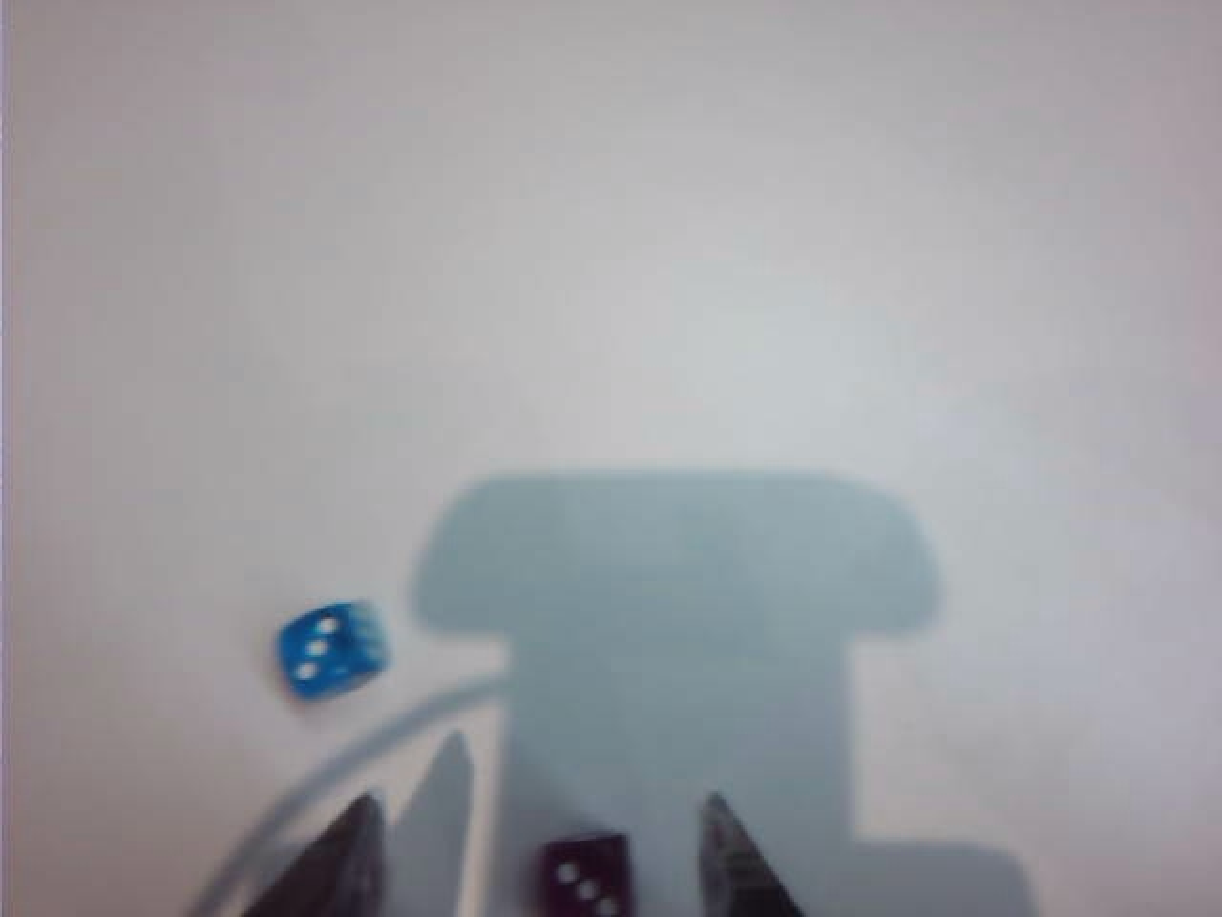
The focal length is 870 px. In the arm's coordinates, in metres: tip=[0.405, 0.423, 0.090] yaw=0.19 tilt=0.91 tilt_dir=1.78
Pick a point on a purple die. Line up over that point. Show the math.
Purple die: at (587, 879)
Going straight down, the gripper lands at: (574, 791)
Offset right in the image ≈ 0.003 m
Offset up in the image ≈ -0.011 m
Image right, in the arm's axes = (cos(yaw), sin(yaw)) = (cos(0.19), sin(0.19)) = (0.982, 0.189)
Image up, in the arm's axes = (-sin(yaw), cos(yaw)) = (-0.189, 0.982)
Move = offset right * image right + offset up * image up = 0.003 * (0.982, 0.189) + (-0.011) * (-0.189, 0.982) = (0.005, -0.010) m
Target = tip + move = (0.405, 0.423) + (0.005, -0.010) = (0.410, 0.413) m
Length of the move = sqrt(0.005^2 + (-0.010)^2) = 0.011 m
Lined up to begin with (within 0.02 m)? 0.011 < 0.02, so yes
